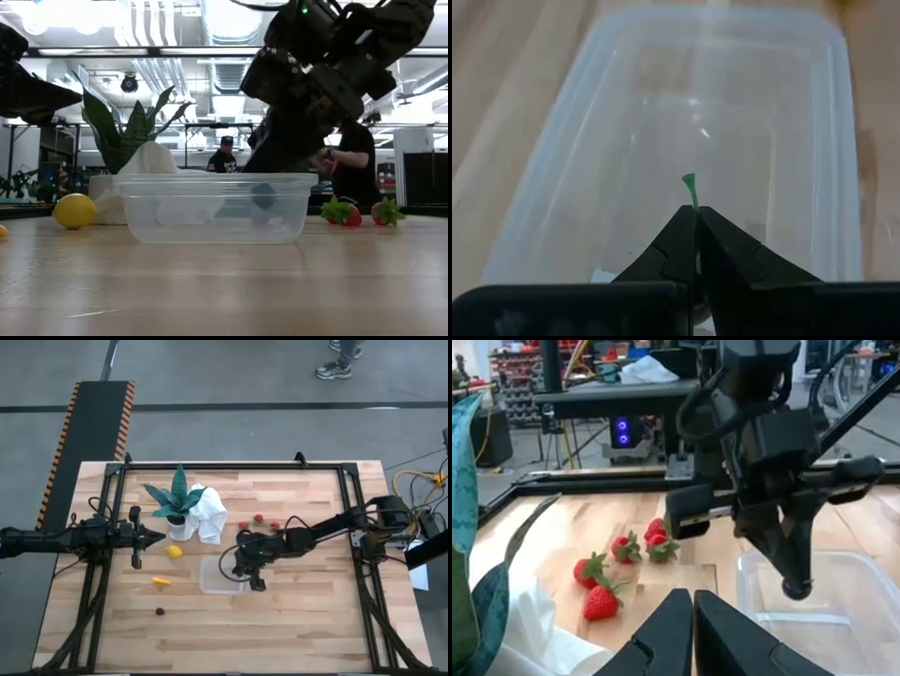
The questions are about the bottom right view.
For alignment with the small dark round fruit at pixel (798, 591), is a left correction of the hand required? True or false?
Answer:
false
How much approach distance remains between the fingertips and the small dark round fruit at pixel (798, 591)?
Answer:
around 21.5 cm
